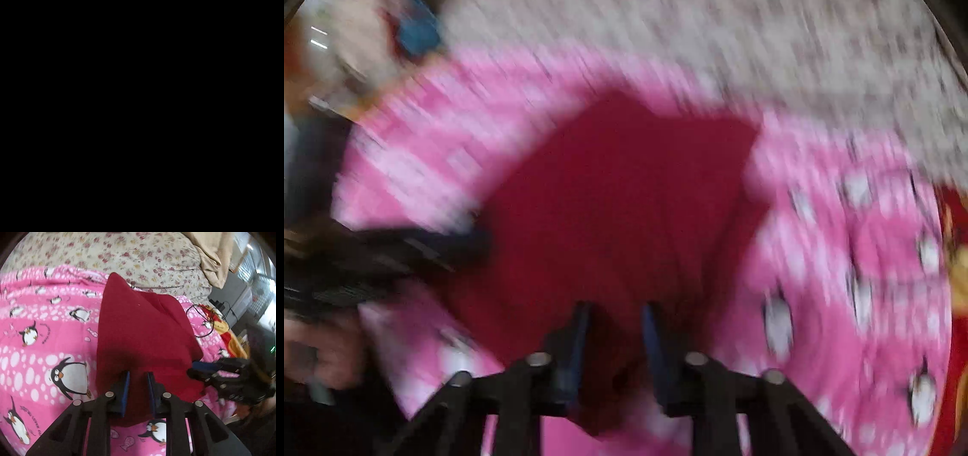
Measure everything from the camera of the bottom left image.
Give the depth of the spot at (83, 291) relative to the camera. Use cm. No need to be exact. 28 cm.
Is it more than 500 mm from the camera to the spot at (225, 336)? Nope
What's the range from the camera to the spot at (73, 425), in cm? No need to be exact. About 4 cm.
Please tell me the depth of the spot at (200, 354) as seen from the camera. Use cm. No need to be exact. 19 cm or so.
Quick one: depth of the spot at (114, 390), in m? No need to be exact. Close to 0.08 m.
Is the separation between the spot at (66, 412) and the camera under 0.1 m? Yep
